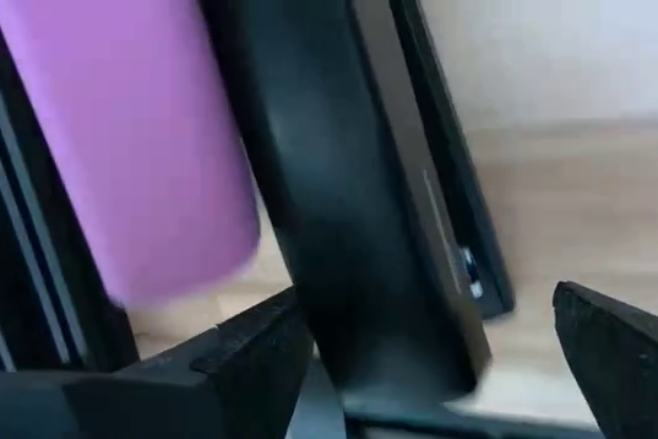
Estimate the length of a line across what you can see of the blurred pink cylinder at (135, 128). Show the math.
Physical size ~ 3.2 cm
Edge pixels: (55, 161), (224, 93)
Apparent size = sqrt((224 - 55)**2 + (161 - 93)**2) = 182 px
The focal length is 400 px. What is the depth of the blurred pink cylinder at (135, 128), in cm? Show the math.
Distance = focal length * physical size / apparent size = 400 * 3.2 / 182 = 7.0 cm
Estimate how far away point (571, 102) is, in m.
0.105
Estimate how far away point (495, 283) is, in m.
0.120
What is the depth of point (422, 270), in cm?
7.6
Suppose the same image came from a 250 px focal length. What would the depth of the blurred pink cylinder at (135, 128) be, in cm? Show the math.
Distance = focal length * physical size / apparent size = 250 * 3.2 / 182 = 4.4 cm
